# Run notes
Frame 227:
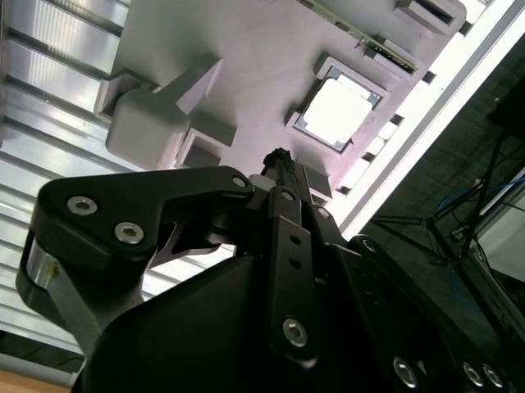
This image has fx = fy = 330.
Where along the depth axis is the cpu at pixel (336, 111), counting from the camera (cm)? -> Somewhere near 25.2 centimetres.
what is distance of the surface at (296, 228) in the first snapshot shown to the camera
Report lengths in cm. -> The surface at (296, 228) in the first snapshot shown sits about 10.3 centimetres away.
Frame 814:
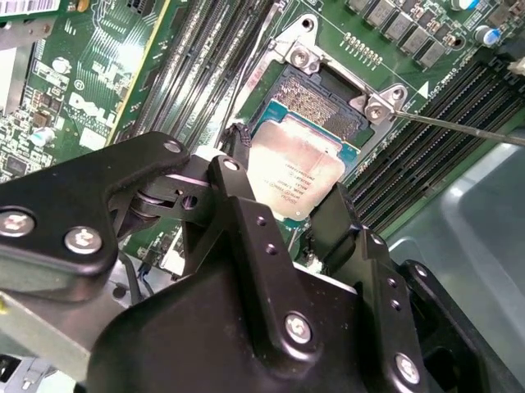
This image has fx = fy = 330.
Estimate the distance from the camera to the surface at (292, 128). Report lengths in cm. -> Maybe 14.5 centimetres.
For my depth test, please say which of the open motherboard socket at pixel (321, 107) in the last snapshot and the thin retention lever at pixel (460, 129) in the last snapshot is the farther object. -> It would be the open motherboard socket.
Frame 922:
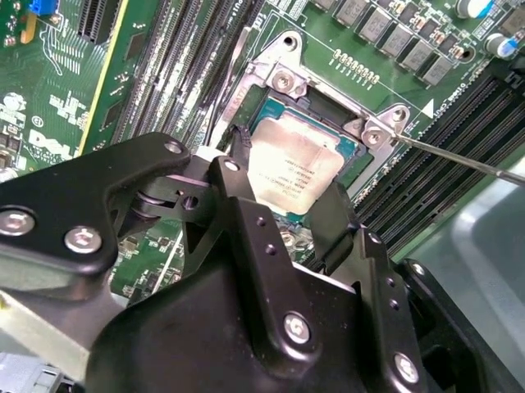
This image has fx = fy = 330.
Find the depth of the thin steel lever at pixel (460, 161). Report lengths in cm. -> I'd estimate 10.8 centimetres.
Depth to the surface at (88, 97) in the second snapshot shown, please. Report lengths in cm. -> Somewhere near 17.4 centimetres.
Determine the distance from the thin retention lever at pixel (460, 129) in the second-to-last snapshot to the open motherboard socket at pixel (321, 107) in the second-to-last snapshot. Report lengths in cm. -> About 6.6 centimetres apart.
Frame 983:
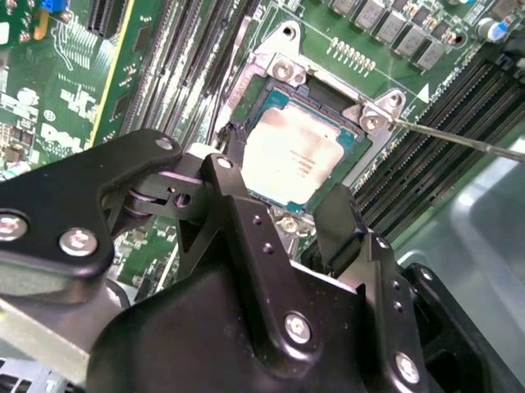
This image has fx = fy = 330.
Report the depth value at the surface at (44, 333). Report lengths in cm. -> The surface at (44, 333) sits about 5.7 centimetres away.
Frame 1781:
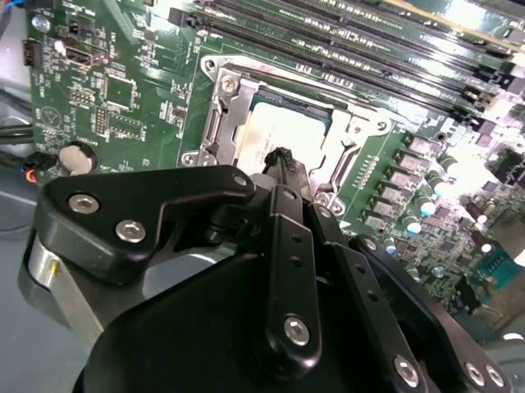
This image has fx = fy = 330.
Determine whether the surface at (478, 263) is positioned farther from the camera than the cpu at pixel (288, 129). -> yes
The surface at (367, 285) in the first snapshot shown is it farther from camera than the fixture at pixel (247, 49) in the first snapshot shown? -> no
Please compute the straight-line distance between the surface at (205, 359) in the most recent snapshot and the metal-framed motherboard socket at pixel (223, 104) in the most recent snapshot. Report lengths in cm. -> Estimated: 13.9 centimetres.
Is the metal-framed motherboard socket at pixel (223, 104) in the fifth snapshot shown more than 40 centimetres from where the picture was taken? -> no
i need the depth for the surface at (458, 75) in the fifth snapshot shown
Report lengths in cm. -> The surface at (458, 75) in the fifth snapshot shown sits about 15.4 centimetres away.
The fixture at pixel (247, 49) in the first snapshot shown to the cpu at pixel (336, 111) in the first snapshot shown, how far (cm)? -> Somewhere around 8.3 centimetres.
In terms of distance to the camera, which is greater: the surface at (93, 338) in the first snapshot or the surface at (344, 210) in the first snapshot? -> That's the surface at (344, 210) in the first snapshot.
